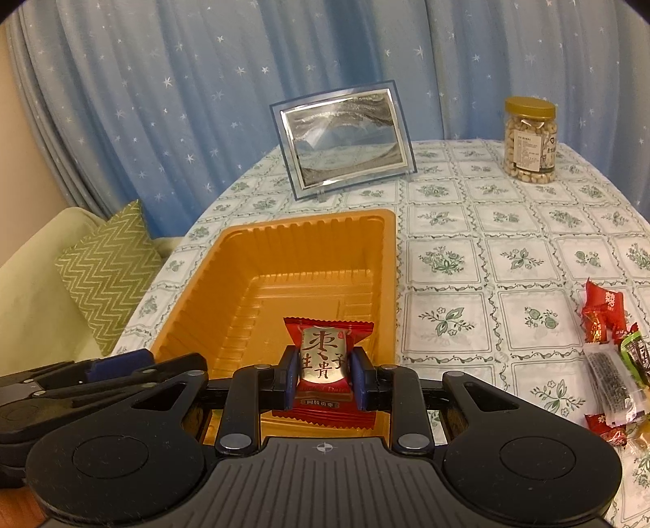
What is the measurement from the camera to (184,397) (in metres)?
0.072

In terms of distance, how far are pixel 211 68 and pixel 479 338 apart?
84.6cm

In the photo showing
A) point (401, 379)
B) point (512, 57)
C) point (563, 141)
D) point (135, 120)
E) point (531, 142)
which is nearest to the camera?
point (401, 379)

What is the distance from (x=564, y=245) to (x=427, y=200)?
213mm

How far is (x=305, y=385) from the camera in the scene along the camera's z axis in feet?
0.391

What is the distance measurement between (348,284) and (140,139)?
96.6 cm

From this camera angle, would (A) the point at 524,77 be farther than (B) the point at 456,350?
Yes

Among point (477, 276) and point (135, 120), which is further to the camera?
point (135, 120)

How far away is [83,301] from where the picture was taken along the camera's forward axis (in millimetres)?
753

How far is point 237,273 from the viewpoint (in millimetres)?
362

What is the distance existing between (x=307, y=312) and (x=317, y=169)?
0.268 meters

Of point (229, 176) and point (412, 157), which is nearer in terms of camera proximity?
point (412, 157)

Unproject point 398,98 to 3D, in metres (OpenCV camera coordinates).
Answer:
(0.125, -0.309, 0.437)

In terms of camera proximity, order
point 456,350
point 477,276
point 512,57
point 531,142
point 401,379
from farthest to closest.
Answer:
1. point 512,57
2. point 531,142
3. point 477,276
4. point 456,350
5. point 401,379

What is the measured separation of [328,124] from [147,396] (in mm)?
480

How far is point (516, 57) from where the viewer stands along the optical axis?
1.467ft

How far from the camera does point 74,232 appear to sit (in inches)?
34.16

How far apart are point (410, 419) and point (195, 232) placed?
534mm

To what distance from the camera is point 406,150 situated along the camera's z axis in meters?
0.469

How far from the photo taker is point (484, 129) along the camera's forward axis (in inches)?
24.15

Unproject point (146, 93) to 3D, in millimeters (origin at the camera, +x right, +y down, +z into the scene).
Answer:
(-561, -589, 694)

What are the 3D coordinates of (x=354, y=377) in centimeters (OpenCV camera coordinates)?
(1.2, 3.8, 11.5)

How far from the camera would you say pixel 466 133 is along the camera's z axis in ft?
2.035
